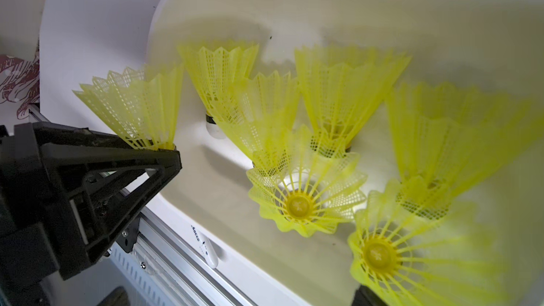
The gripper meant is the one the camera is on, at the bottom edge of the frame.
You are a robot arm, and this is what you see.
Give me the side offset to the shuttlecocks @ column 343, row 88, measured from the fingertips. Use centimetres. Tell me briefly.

6.3 centimeters to the right, roughly.

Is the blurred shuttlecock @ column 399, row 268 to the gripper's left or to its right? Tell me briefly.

Looks like right.

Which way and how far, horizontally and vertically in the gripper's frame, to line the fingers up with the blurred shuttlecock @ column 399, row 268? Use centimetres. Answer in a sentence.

Shift 9.2 centimeters to the right and 2.7 centimeters down.

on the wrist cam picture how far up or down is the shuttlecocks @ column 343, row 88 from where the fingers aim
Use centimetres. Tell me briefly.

Should be 5.7 centimeters up.

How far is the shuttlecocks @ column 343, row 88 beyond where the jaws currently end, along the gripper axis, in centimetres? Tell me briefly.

8.9 centimeters more.

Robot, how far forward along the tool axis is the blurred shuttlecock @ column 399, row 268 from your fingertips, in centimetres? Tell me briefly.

Estimated 3.8 centimeters.

